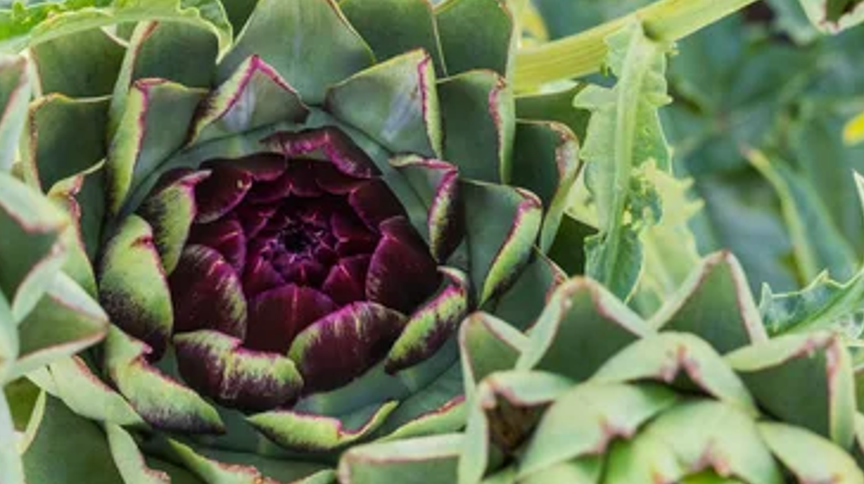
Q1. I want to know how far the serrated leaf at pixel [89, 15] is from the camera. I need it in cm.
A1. 52.9 cm

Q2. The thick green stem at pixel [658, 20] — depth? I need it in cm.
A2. 56.9 cm

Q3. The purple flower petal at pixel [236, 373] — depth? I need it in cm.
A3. 53.4 cm

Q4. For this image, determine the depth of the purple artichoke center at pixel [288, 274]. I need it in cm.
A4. 55.1 cm

